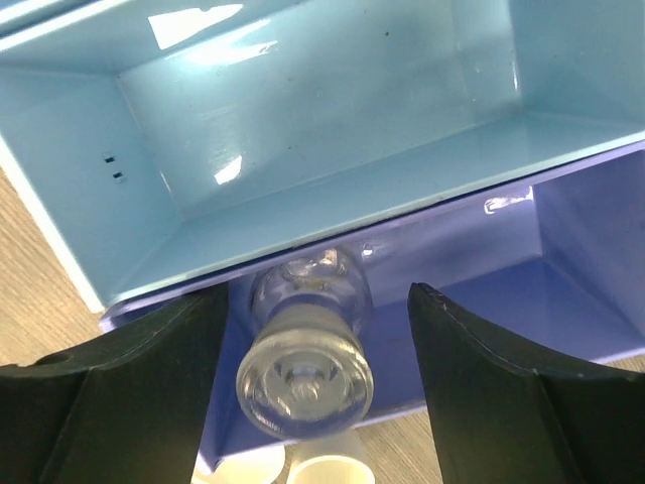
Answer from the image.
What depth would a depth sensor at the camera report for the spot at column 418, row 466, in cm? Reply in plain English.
Seen from the camera, the spot at column 418, row 466 lies at a depth of 25.1 centimeters.
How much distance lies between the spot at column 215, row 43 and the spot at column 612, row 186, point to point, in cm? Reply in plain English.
Going straight from the spot at column 215, row 43 to the spot at column 612, row 186 covers 15.4 centimeters.
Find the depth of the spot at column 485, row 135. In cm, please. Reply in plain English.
The distance between the lens and the spot at column 485, row 135 is 15.6 centimeters.
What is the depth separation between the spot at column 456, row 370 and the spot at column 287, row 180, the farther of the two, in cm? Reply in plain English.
In this image, the spot at column 287, row 180 is behind the spot at column 456, row 370 by roughly 8.4 centimeters.
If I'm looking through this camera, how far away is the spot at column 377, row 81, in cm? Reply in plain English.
The distance from the camera to the spot at column 377, row 81 is 16.4 centimeters.
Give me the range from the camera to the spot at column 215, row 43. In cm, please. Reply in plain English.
The z-distance from the camera to the spot at column 215, row 43 is 15.9 centimeters.
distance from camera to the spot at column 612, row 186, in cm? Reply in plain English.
The spot at column 612, row 186 sits 12.7 centimeters from the camera.
